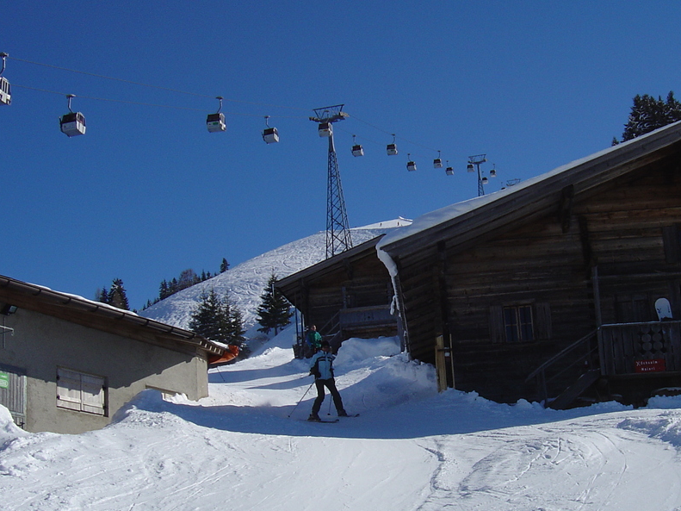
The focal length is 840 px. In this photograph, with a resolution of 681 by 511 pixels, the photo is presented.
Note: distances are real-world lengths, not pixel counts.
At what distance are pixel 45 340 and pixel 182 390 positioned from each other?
4213 mm

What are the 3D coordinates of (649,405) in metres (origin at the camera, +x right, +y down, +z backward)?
(5.91, 2.86, -15.58)

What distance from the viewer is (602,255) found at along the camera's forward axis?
19.6 meters

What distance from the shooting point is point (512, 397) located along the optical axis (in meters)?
18.9

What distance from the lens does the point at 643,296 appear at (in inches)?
765

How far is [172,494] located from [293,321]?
205 ft

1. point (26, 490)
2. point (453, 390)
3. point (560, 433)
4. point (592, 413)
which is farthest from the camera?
point (453, 390)

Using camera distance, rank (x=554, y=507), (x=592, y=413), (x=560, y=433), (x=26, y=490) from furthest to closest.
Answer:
(x=592, y=413)
(x=560, y=433)
(x=26, y=490)
(x=554, y=507)

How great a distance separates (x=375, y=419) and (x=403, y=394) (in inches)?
137

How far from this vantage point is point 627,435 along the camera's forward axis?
11542 mm

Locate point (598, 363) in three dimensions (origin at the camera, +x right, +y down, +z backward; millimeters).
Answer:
(5793, 2412, -18388)

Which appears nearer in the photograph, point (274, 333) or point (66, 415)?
point (66, 415)

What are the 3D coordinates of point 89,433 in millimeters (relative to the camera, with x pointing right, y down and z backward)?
(-3867, 2768, -13224)

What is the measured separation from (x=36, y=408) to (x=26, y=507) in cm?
695

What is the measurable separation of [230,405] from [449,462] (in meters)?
10.1

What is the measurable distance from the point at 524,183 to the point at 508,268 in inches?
80.4

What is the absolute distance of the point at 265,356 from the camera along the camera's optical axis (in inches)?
1661

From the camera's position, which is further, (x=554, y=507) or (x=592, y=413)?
(x=592, y=413)

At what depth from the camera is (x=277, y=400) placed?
74.0 ft

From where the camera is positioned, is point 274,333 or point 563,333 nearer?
point 563,333

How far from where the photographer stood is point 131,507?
31.6ft

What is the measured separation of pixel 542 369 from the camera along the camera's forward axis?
59.3 feet

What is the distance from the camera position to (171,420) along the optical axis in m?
14.8
